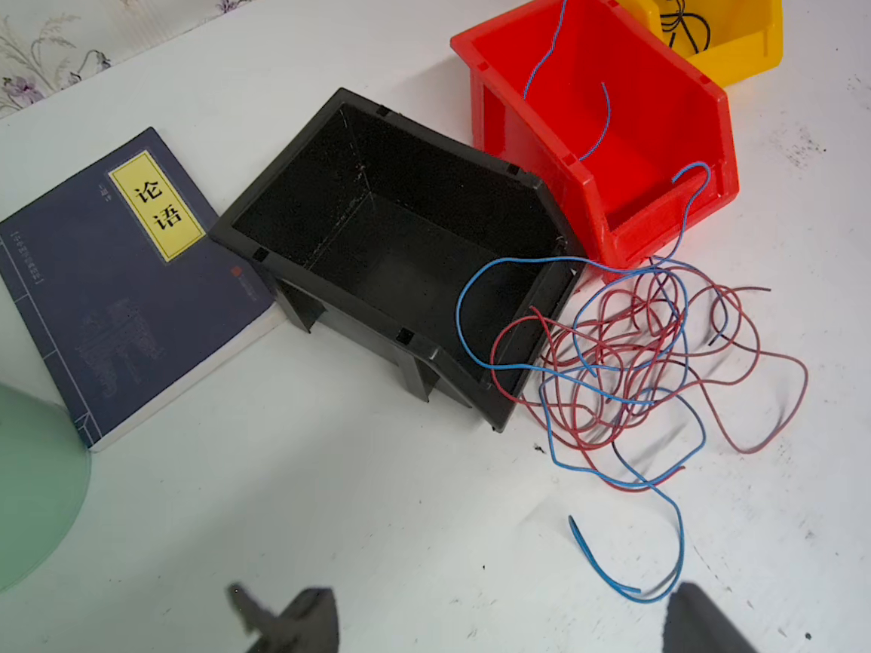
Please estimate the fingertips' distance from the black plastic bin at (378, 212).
I estimate 12.2 inches.

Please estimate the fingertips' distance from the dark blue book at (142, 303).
I estimate 12.9 inches.

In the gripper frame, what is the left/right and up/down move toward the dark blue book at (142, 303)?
Move the gripper 9.0 inches to the left and 1.9 inches down.

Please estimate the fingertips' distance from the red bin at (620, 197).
I estimate 12.9 inches.

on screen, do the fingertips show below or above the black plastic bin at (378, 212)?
In the image, the fingertips are below the black plastic bin at (378, 212).

